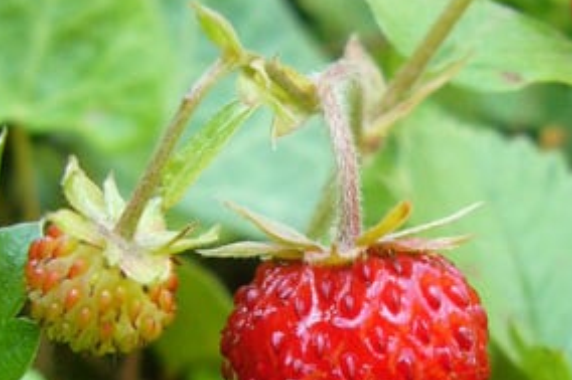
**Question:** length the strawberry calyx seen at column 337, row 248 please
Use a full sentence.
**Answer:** The estimated length of the strawberry calyx seen at column 337, row 248 is 0.014 m.

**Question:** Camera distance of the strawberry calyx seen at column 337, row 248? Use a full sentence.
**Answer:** The estimated depth of the strawberry calyx seen at column 337, row 248 from the camera is 0.115 m.

